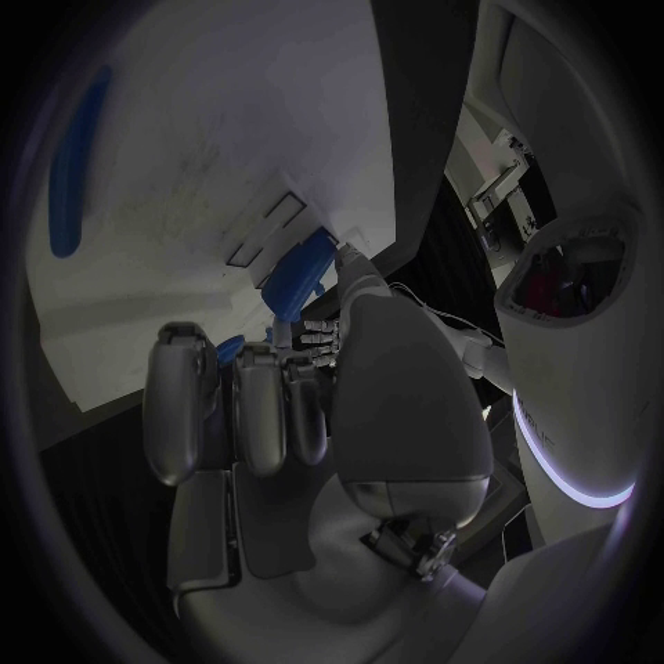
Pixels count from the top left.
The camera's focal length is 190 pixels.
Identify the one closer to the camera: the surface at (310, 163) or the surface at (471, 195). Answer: The surface at (310, 163) is closer.
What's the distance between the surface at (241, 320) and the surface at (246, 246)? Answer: Close to 5.8 inches.
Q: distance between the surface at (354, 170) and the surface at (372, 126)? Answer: Around 1.2 inches, point to point.
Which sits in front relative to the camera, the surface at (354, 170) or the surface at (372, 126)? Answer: That would be the surface at (372, 126).
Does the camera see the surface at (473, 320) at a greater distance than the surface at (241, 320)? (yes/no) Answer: Yes.
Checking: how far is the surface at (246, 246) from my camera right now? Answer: Somewhere near 4.2 inches.
